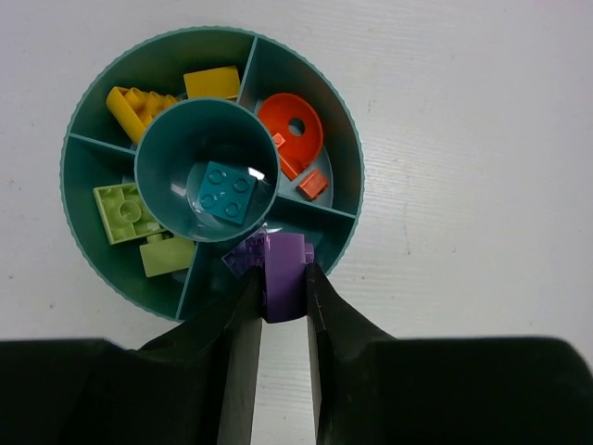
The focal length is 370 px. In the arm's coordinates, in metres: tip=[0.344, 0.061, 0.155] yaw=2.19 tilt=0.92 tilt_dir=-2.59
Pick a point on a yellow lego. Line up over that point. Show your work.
Yellow lego: at (219, 82)
Where the gripper would land: (285, 272)
Gap right in the picture ≈ -0.035 m
Gap up in the picture ≈ 0.104 m
Picture right, in the arm's axes = (cos(yaw), sin(yaw)) = (cos(2.19), sin(2.19)) = (-0.580, 0.814)
Picture up, in the arm's axes = (-sin(yaw), cos(yaw)) = (-0.814, -0.580)
Move = gap right × picture right + gap up × picture up = -0.035 × (-0.580, 0.814) + 0.104 × (-0.814, -0.580) = (-0.064, -0.089) m
Target = tip + move = (0.344, 0.061) + (-0.064, -0.089) = (0.280, -0.028) m
Distance to move = √((-0.064)² + (-0.089)²) = 0.110 m
Lined up to begin with (within 0.02 m)? 0.110 ≥ 0.02, so no
